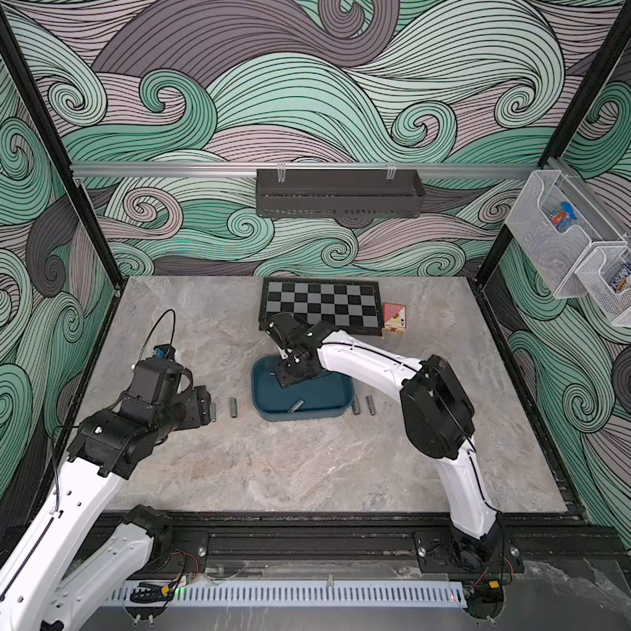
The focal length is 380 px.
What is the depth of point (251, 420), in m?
0.932
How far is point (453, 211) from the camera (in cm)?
108.2
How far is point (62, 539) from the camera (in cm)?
41.4
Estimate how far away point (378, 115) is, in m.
0.886
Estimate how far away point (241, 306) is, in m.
1.174
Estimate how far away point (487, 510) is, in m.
0.628
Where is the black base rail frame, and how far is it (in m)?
(548, 543), 0.770 m
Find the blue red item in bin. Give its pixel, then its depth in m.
(565, 214), 0.843 m
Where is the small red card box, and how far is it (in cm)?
(394, 315), 111.9 cm
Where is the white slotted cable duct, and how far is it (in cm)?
(391, 592), 71.2 cm
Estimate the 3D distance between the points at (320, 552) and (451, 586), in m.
0.248
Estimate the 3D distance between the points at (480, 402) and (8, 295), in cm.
110.6
